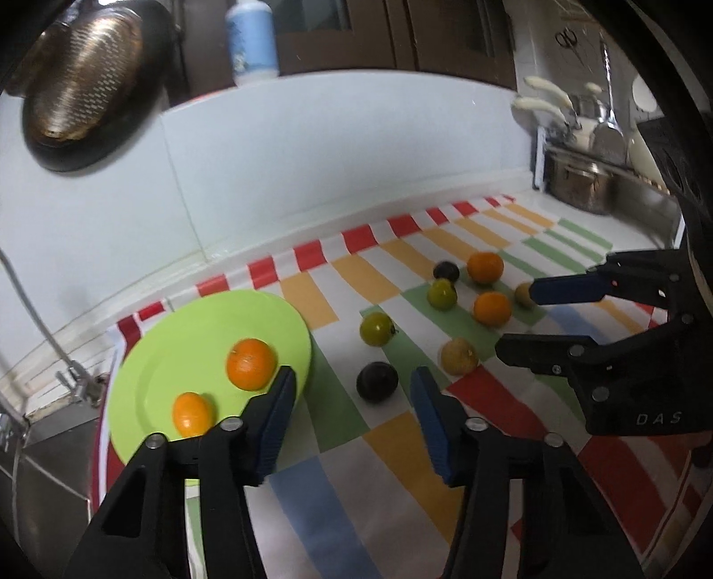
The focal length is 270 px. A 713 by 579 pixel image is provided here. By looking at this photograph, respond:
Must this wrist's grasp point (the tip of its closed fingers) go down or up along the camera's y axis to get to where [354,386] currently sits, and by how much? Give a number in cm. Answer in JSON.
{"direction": "down", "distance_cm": 2.8}

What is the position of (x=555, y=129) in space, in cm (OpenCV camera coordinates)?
(50.7, -43.5, 44.4)

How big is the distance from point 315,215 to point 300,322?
17.9 cm

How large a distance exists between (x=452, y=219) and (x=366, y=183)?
0.15 meters

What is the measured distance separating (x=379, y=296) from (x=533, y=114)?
61.5 centimetres

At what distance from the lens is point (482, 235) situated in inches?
14.04

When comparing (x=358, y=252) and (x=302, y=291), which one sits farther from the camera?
(x=358, y=252)

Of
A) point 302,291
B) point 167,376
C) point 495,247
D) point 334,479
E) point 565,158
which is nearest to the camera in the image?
point 334,479

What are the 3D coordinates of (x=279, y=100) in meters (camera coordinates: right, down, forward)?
(-0.087, -0.238, 0.250)

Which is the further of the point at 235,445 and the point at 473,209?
the point at 473,209

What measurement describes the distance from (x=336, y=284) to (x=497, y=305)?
171 mm

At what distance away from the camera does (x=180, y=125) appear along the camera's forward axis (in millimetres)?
211

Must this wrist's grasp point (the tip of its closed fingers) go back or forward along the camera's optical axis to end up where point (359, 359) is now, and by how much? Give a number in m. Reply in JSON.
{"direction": "forward", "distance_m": 0.087}

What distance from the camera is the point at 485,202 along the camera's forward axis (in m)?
0.44

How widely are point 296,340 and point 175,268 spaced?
209 millimetres

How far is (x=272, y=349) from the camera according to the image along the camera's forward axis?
0.22m

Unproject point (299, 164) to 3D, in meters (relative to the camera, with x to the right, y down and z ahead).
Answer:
(-0.068, -0.173, 0.308)

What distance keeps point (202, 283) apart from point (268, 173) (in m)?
0.16

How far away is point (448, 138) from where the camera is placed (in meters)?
0.38

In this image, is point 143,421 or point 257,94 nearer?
point 143,421

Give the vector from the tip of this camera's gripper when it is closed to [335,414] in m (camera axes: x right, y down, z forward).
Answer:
(-0.012, 0.044, 0.049)

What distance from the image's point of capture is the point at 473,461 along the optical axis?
65 mm

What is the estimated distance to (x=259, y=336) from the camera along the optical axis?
24.3 cm

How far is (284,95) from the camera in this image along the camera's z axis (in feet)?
0.81

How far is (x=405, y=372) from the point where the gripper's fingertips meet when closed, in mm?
82

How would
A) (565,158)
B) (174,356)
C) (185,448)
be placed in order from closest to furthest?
(185,448) → (174,356) → (565,158)

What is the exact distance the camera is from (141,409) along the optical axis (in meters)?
0.18
